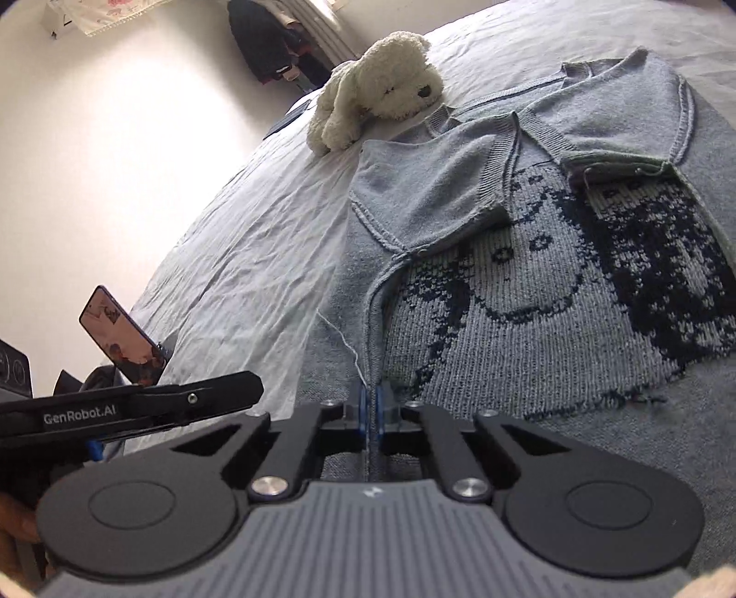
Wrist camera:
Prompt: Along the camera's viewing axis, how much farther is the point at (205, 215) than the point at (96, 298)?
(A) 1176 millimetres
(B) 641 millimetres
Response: B

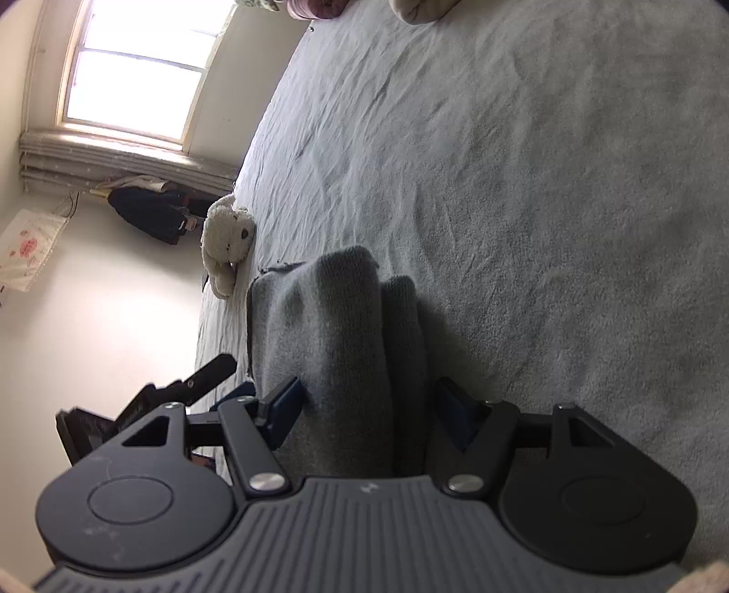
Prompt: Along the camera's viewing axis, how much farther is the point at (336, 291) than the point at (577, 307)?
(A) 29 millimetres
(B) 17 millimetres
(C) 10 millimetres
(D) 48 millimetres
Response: A

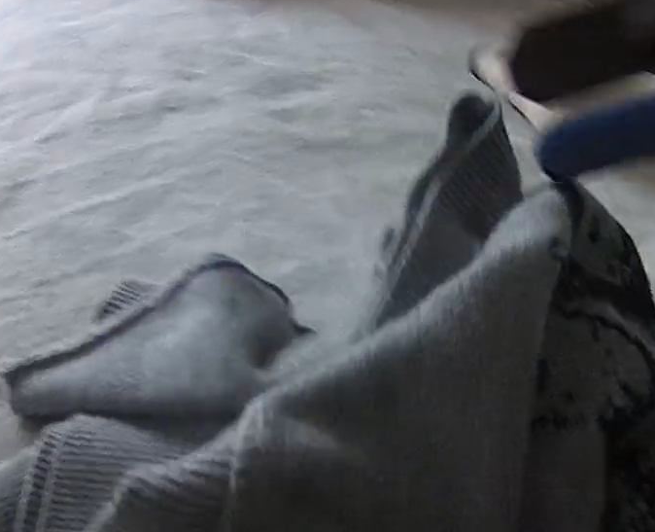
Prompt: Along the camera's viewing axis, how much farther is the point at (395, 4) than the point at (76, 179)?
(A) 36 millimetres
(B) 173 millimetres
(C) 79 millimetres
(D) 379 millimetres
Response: D

